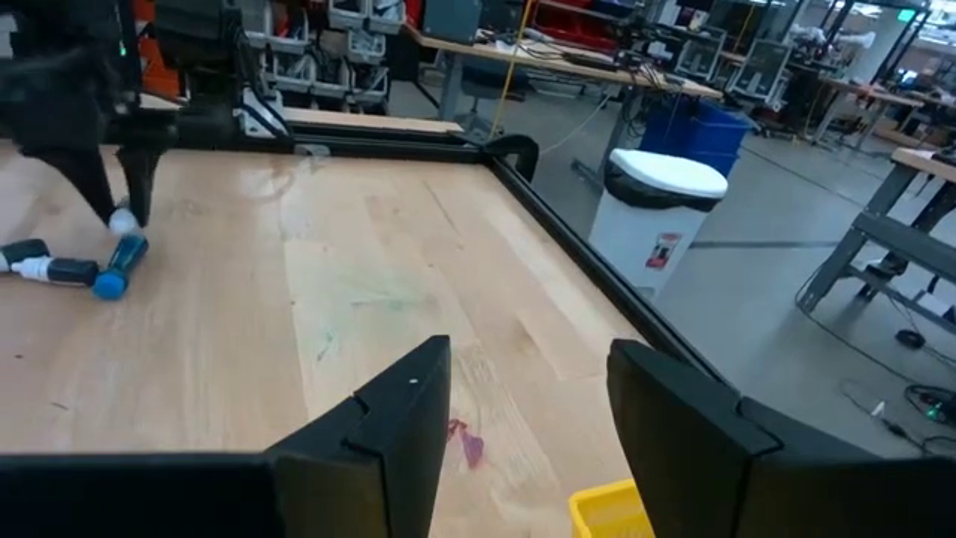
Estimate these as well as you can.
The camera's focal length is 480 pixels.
how far should the hand go to the side and up or down to be in front of the yellow basket at pixel x=608, y=516
Options: 54 millimeters to the left, 146 millimeters up | 54 millimeters to the right, 146 millimeters up | 54 millimeters to the right, 146 millimeters down | 54 millimeters to the left, 146 millimeters down
54 millimeters to the right, 146 millimeters down
how far in front of the tool tip is the blue cap at pixel x=111, y=281, along the approach
Options: 223 millimeters | 485 millimeters
223 millimeters
How far should I advance the hand so its fingertips are level with the yellow basket at pixel x=608, y=516?
Options: 127 millimeters | 89 millimeters
89 millimeters
Give the lateral move that would center the gripper on the blue cap at pixel x=111, y=281.
Options: 277 millimeters to the right | 277 millimeters to the left
277 millimeters to the left
